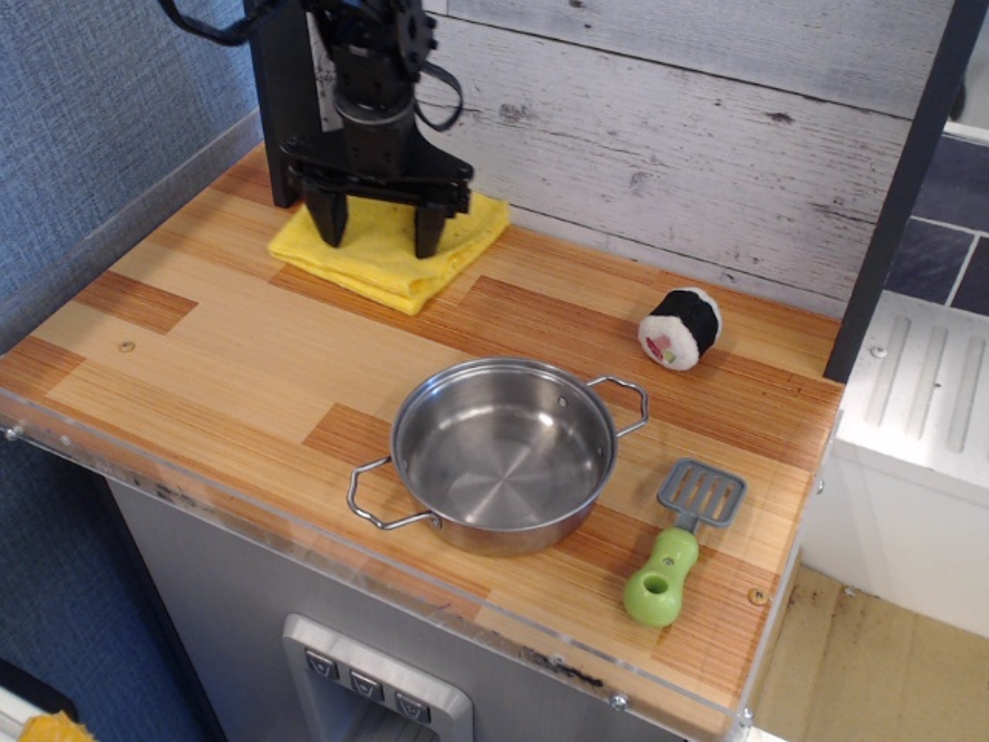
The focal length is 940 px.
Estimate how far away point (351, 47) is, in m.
0.428
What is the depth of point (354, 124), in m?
0.467
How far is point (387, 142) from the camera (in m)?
0.473
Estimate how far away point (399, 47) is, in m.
0.437
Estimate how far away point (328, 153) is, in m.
0.500
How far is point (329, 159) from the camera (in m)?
0.497
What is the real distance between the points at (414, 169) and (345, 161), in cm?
3.7
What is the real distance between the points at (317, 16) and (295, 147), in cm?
9.5
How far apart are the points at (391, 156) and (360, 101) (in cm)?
3.6
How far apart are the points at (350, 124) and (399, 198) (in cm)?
5.9
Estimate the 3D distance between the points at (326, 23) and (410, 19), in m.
0.052
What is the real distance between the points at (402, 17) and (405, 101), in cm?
6.7
